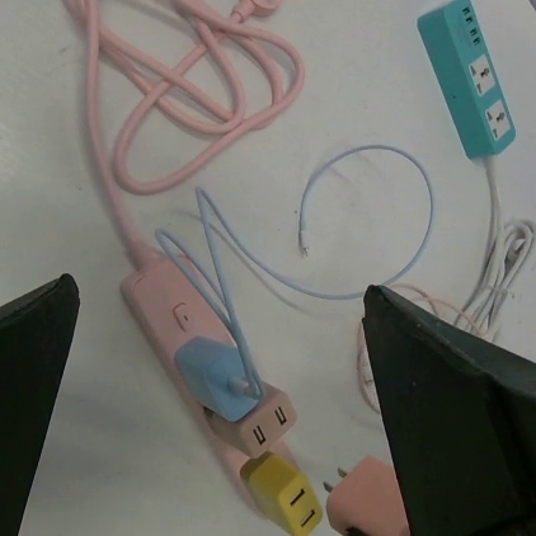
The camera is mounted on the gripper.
what sideways move puts the gripper in line with the blue charger at x=212, y=371? A rough figure will do.
1 cm to the left
To center the gripper on the yellow plug at x=282, y=492, go left or right?
Right
Tell me whether the beige USB adapter at x=269, y=419 sits left of the fingers.
No
How far away along the pointing direction is the blue charger at x=212, y=371 from the gripper fingertips? A rough figure will do.
4 cm
